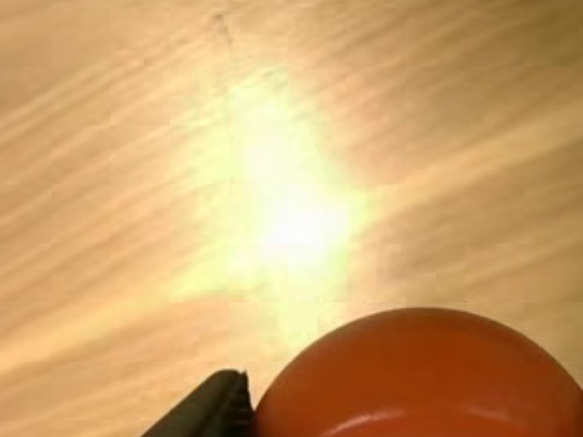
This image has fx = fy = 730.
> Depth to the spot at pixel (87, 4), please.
Estimated at 23.7 cm.
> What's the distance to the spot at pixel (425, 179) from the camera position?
The depth is 24.4 cm.
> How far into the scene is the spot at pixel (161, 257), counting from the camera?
Maybe 26.9 cm.
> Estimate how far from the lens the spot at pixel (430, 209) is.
The spot at pixel (430, 209) sits about 24.8 cm away.
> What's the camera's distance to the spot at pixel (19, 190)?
I'd estimate 26.6 cm.
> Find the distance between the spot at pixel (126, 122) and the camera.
The depth is 25.1 cm.
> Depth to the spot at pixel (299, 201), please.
25.4 cm from the camera.
